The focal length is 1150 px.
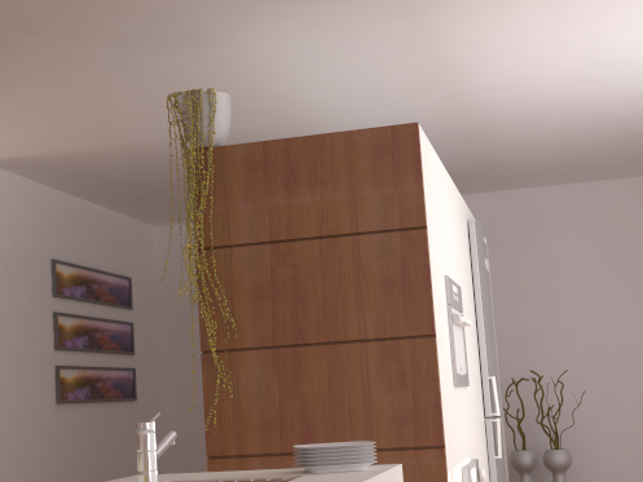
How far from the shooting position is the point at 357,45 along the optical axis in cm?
499

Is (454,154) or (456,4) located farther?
(454,154)

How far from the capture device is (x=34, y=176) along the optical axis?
7167mm

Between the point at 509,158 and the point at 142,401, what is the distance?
11.1ft

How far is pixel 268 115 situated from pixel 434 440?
2452mm

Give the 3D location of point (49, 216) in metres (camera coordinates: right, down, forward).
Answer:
(-1.80, -0.16, 7.50)

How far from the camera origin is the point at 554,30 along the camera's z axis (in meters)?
4.99

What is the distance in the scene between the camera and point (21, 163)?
22.2ft

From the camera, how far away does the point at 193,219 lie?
14.5 feet

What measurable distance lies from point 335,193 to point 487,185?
4.47 metres

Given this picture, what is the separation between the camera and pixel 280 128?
6387 mm

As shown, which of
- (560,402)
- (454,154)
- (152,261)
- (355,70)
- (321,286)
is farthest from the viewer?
(152,261)

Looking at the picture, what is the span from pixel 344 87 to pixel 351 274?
1.59m

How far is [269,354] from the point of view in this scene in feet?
14.2

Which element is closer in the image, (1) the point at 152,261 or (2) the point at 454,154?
(2) the point at 454,154

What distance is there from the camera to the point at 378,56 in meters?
5.16

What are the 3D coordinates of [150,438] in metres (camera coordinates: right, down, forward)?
(-0.37, 0.43, 2.47)

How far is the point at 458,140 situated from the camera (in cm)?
703

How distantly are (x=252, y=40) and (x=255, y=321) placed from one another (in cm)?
123

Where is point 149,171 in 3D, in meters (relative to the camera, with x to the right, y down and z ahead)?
(-1.10, -0.45, 7.27)

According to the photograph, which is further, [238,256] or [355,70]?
[355,70]

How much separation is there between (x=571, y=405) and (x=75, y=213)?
154 inches

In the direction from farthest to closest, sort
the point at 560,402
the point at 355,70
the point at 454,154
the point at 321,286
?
the point at 560,402, the point at 454,154, the point at 355,70, the point at 321,286
